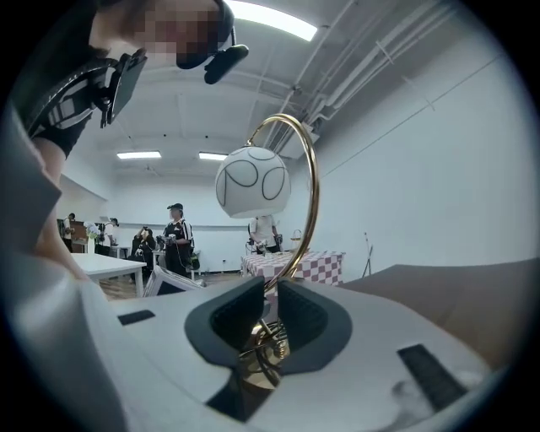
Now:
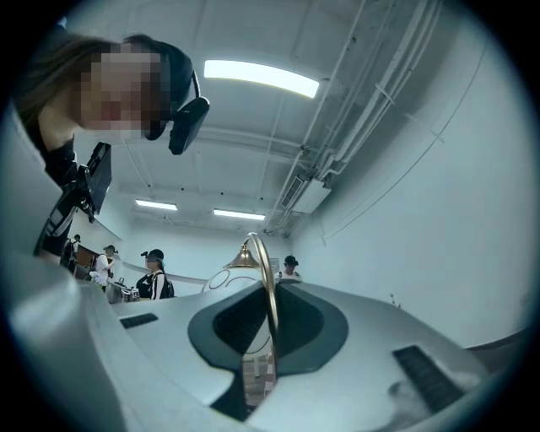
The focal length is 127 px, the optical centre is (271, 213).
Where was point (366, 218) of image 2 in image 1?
[350, 165]
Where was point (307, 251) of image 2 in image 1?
[292, 198]
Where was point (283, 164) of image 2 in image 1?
[272, 105]
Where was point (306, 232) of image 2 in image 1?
[292, 178]
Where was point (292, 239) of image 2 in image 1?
hidden
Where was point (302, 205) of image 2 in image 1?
[289, 150]
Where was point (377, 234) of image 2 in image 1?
[358, 180]
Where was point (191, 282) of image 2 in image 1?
hidden
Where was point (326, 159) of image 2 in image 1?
[318, 103]
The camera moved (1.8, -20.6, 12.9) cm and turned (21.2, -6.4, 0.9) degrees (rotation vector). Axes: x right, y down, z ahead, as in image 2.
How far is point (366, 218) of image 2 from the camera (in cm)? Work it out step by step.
In image 1: (350, 165)
Lens distortion: too large to triangulate
Depth ≈ 166.7 cm
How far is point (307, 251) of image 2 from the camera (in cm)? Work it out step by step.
In image 1: (292, 198)
Lens distortion: small
Corrected for the turn = (292, 198) rotated by (-21.2, 6.4, -0.9) degrees = (308, 246)
Disparity in y = 246 - 251 = -5 px, too small to triangulate
Depth ≈ 318.6 cm
